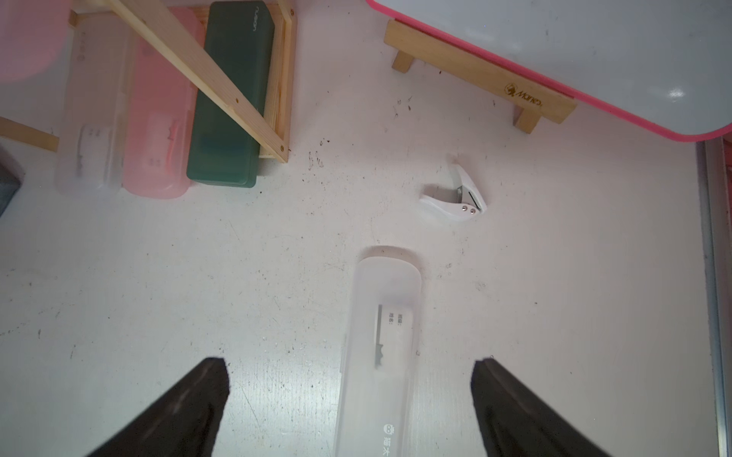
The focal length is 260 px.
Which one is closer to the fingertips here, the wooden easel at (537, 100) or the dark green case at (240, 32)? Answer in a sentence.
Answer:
Out of the wooden easel at (537, 100) and the dark green case at (240, 32), the TCP is closer to the wooden easel.
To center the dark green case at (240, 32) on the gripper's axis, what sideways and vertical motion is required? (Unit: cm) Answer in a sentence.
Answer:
To line the gripper up with the dark green case at (240, 32) in its own frame, it should move 13 cm left and 14 cm up.
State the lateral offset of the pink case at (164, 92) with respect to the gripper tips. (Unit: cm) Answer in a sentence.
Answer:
Seen from the wrist camera, the pink case at (164, 92) is offset from the fingertips by 23 cm left.
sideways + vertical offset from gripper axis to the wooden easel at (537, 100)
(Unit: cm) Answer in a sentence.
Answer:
To center the wooden easel at (537, 100) on the tool axis, the gripper moves 17 cm right and 8 cm up.
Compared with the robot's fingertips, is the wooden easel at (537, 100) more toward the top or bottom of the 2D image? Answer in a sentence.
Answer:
The wooden easel at (537, 100) is nearer the top of the 2D image than the robot's fingertips.
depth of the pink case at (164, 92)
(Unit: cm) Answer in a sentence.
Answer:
The distance between the lens and the pink case at (164, 92) is 30 cm.
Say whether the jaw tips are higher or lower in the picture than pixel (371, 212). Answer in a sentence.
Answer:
The jaw tips are lower in the picture.
